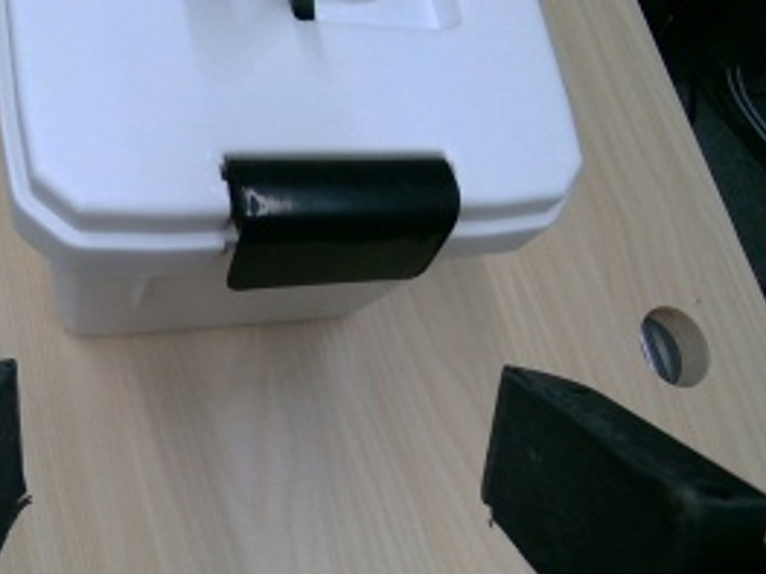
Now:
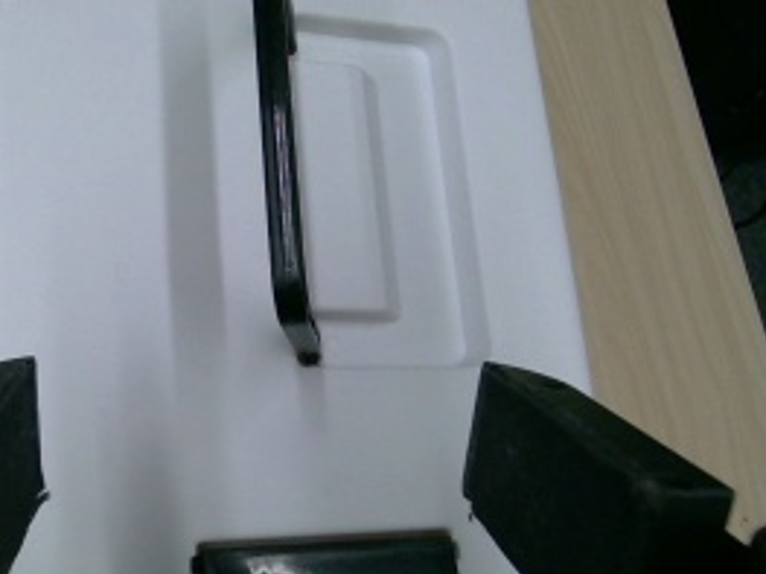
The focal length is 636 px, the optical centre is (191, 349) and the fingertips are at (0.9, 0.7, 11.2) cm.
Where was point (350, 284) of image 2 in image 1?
out of view
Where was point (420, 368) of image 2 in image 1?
[409, 30]
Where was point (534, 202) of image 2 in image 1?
out of view
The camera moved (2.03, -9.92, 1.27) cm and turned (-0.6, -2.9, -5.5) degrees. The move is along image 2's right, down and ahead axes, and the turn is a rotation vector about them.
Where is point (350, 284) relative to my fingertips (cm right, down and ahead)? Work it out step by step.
Same point in image 1: out of view, so can't triangulate
Depth by eye ≈ 18.0 cm
Right of the camera = (x - centre x) × depth / focal length = (350 - 191) × 18.0 / 636 = 4.5 cm
Down from the camera = (y - centre y) × depth / focal length = (284 - 349) × 18.0 / 636 = -1.8 cm
From the fingertips = (right, down, depth) - fingertips = (4.5, -1.8, 18.0) - (0.9, 0.7, 11.2) = (3.6, -2.5, 6.8) cm
Between the fingers? no
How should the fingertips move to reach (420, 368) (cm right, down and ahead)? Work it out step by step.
Same point in image 1: (409, 30)
Lens distortion: small
With the camera's turn undone = (409, 30) rotated by (0.6, 2.9, 5.5) degrees = (478, 40)
Shift in y = 40 - 368 = -328 px
Pixels from centre = 40 - 349 = -309 px
Depth = (focal length × move down - pixels from centre × move ahead) / shift = (636 × (-9.92) - (-309) × 1.27) / (-328) = (-6309.12 - (-392.43)) / (-328) = -5916.69 / (-328) = 18.0 cm
Right of the camera = (x - centre x) × depth / focal length = (420 - 191) × 18.0 / 636 = 6.5 cm
Down from the camera = (y - centre y) × depth / focal length = (368 - 349) × 18.0 / 636 = 0.5 cm
From the fingertips = (right, down, depth) - fingertips = (6.5, 0.5, 18.0) - (0.9, 0.7, 11.2) = (5.6, -0.2, 6.8) cm
Between the fingers? no
